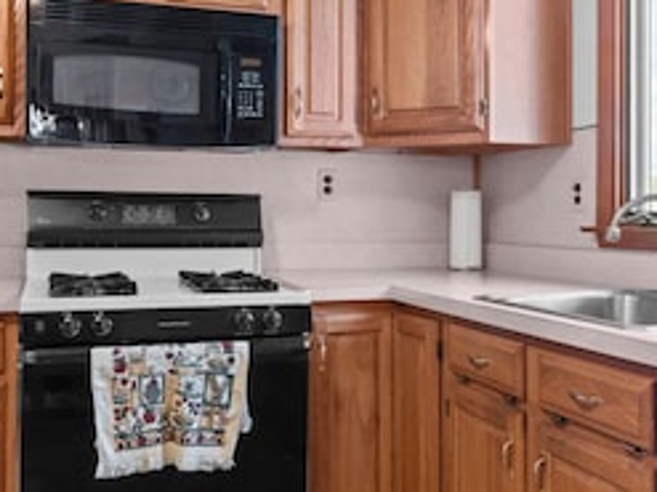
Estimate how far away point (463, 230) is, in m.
3.10
